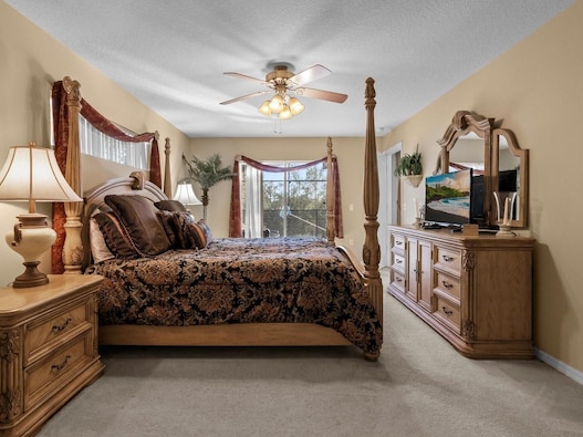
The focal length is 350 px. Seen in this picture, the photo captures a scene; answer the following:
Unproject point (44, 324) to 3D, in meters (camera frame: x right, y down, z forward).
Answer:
(-1.30, 0.56, 1.78)

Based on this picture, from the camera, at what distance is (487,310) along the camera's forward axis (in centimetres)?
266

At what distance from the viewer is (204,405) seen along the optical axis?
1983 millimetres

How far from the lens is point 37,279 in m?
1.98

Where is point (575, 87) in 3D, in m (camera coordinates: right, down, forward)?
(1.86, -0.86, 2.37)

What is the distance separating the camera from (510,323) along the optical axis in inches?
105

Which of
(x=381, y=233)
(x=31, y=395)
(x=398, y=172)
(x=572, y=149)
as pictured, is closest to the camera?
(x=31, y=395)

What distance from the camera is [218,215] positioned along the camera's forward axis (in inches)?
256

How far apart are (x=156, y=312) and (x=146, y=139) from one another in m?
2.45

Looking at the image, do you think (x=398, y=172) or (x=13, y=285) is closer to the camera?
(x=13, y=285)

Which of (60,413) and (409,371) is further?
(409,371)

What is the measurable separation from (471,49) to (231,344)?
309 centimetres

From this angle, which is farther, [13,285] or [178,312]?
[178,312]

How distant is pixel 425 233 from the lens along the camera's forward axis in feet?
11.4

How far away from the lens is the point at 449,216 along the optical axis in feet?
11.9

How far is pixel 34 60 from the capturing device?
95.5 inches

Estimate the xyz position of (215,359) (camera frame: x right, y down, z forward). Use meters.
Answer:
(-0.57, 1.05, 2.59)

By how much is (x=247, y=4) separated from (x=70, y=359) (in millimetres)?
2461

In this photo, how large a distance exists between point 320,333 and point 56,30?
9.76 feet

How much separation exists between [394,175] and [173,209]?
4.24 meters

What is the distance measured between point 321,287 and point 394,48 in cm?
204

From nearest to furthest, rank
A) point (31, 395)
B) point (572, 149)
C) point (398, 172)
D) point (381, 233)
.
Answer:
1. point (31, 395)
2. point (572, 149)
3. point (398, 172)
4. point (381, 233)

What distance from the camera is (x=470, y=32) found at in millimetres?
2695
